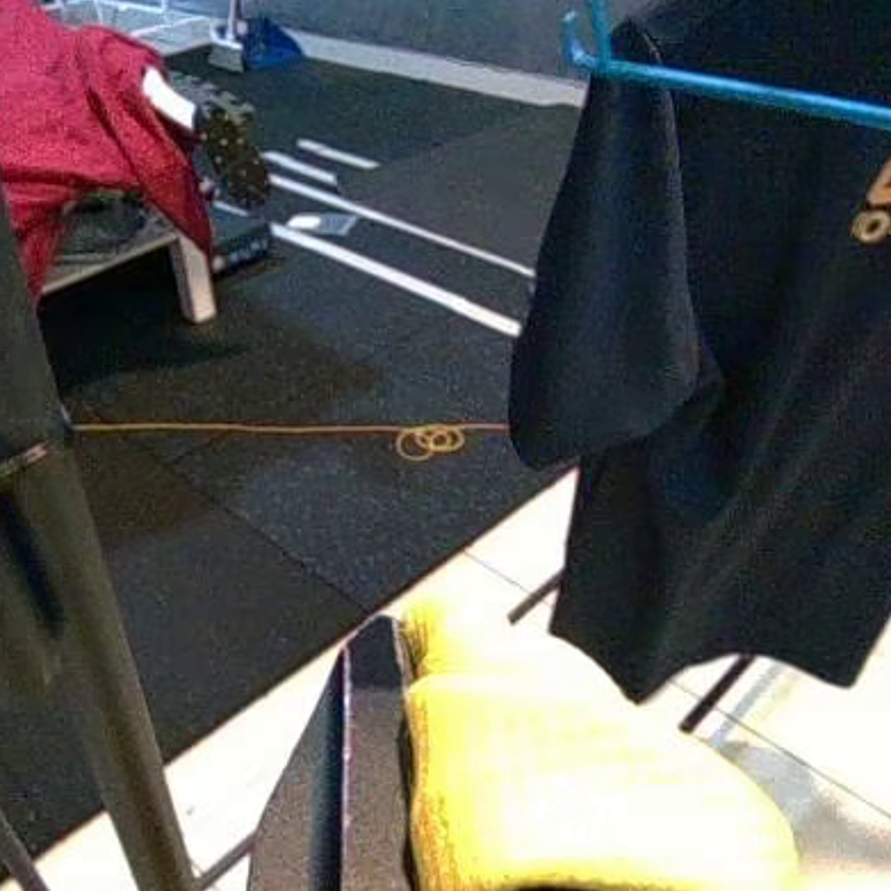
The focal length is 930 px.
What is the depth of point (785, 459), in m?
0.627
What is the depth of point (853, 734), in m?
1.050
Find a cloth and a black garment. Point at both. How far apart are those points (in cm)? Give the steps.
Cloth: at (548, 789), depth ≈ 6.8 cm
Black garment: at (785, 322), depth ≈ 55.9 cm
Offset in the image plane ≈ 29.5 cm
Depth offset = 55.9 - 6.8 = 49.1 cm
Straight-line distance = √(offset in the image plane² + depth offset²) = √(29.5² + 49.1²) = 57.3 cm
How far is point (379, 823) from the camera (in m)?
0.072
